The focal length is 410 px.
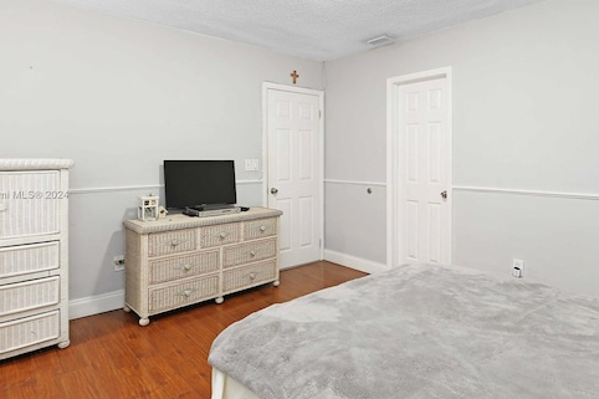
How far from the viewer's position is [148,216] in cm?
336

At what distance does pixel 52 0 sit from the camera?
9.81ft

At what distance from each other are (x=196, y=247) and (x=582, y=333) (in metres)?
2.66

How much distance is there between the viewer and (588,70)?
9.15 feet

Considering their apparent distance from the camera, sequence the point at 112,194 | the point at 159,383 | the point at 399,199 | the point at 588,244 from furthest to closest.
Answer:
the point at 399,199, the point at 112,194, the point at 588,244, the point at 159,383

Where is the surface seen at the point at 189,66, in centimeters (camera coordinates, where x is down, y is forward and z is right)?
(-120, 372, -99)

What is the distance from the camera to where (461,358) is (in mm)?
1273

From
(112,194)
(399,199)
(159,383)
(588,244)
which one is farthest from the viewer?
(399,199)

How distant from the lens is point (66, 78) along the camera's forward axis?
10.2ft

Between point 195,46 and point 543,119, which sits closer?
point 543,119

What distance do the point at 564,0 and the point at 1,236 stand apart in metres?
4.01

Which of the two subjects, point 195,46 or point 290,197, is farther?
point 290,197

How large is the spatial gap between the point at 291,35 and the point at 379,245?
227cm

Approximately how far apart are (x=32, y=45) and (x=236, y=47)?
1.72 meters

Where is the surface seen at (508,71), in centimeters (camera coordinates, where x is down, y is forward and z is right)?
(-101, 321, 166)

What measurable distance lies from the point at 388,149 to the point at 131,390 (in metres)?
3.06

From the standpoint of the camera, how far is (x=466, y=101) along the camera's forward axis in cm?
350

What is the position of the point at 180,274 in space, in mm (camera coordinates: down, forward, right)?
(591, 3282, -940)

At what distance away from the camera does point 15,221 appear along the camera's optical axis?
2493 millimetres

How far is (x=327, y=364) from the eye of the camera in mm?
1262

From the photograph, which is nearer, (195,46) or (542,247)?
(542,247)

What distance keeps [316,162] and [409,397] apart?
152 inches

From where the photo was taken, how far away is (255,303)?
11.6 ft
